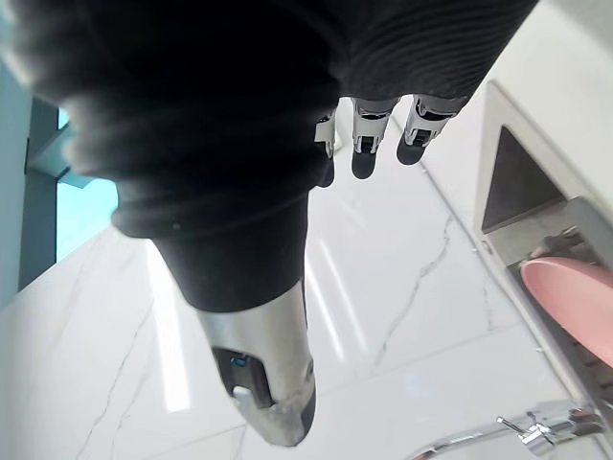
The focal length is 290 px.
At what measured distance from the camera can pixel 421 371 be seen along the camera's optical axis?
533 mm

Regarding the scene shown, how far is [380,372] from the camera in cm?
56.3

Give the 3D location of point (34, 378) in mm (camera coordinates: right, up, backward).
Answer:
(-981, -505, -1056)

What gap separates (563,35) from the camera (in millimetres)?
192

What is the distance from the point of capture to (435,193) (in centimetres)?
61.8

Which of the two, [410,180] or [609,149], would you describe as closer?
[609,149]

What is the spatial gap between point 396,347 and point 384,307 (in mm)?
79

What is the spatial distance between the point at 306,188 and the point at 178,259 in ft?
0.10

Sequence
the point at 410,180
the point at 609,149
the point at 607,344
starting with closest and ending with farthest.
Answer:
the point at 609,149 → the point at 607,344 → the point at 410,180

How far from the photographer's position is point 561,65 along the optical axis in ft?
0.62

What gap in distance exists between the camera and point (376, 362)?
1.874ft

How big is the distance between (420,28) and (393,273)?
1.919 ft

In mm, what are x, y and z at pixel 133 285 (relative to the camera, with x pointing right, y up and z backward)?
(-539, -141, -942)

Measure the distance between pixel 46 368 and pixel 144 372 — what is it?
0.53 m

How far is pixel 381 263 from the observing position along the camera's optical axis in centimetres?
62.9

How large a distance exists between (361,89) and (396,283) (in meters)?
0.56

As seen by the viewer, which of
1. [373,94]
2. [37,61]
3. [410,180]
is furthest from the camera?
[410,180]

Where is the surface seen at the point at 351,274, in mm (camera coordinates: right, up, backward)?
(119, -74, -653)

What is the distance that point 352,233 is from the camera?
68.3 cm

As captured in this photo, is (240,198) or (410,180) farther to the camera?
(410,180)

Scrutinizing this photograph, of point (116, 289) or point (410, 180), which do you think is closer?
point (410, 180)

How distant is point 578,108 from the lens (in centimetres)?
18.1

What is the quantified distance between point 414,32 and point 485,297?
1.916ft
